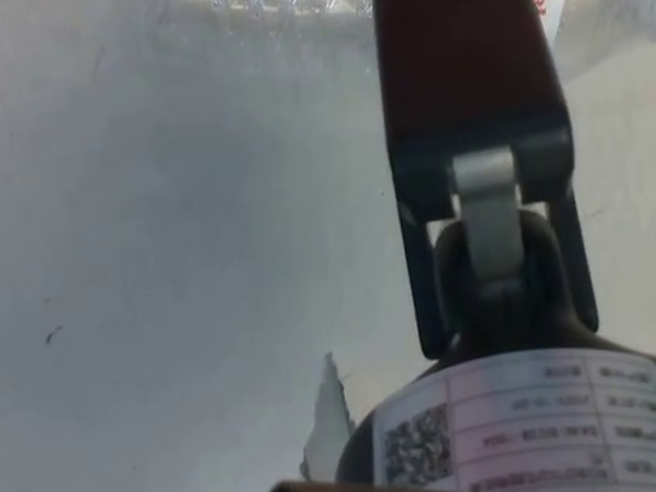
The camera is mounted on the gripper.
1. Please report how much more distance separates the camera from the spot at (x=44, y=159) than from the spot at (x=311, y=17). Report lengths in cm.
9.7 centimeters
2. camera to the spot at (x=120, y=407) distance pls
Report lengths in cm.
52.7 centimeters
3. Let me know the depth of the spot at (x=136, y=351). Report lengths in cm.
49.8 centimeters
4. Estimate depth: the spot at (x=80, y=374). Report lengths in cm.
50.7 centimeters
